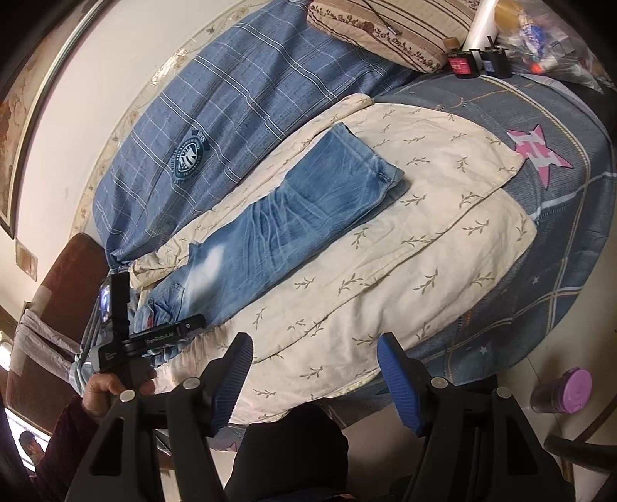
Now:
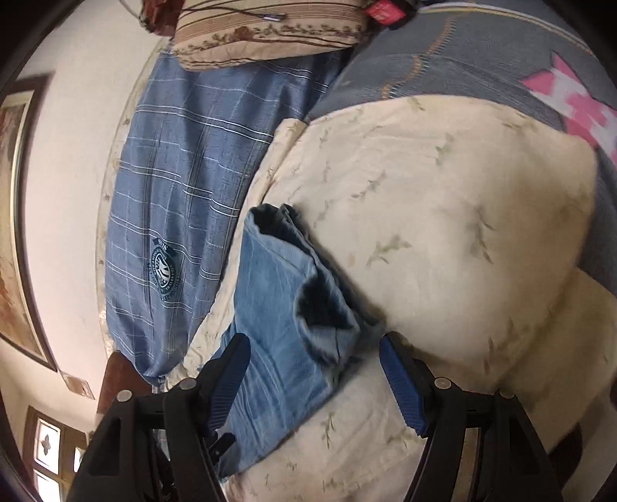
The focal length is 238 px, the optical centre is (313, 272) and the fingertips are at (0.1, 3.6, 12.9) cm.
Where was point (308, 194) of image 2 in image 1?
[368, 135]
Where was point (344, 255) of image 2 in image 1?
[392, 160]
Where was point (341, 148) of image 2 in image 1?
[399, 121]
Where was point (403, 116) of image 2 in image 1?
[442, 120]
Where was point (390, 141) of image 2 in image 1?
[431, 127]
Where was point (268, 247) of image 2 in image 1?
[347, 142]
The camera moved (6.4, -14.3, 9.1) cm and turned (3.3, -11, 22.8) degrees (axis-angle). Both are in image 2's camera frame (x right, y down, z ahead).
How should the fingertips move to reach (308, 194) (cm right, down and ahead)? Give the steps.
In image 1: (368, 135)
Lens distortion: too large to triangulate
Depth ≈ 21.6 cm
Right of the camera ≈ -0.4 cm
Down from the camera ≈ -7.3 cm
Offset = (right, down, depth) - fingertips = (-0.4, -7.3, 21.6) - (0.1, 3.6, 12.9) = (-0.5, -10.9, 8.7) cm
Is that point where the fingertips would close? no
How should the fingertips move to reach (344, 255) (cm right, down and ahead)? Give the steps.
In image 1: (392, 160)
Lens distortion: too large to triangulate
Depth ≈ 15.0 cm
Right of the camera = (x - centre x) × depth / focal length = (344 - 313) × 15.0 / 238 = 2.0 cm
Down from the camera = (y - centre y) × depth / focal length = (255 - 272) × 15.0 / 238 = -1.1 cm
Offset = (right, down, depth) - fingertips = (2.0, -1.1, 15.0) - (0.1, 3.6, 12.9) = (1.9, -4.7, 2.1) cm
Is that point where the fingertips would close? no
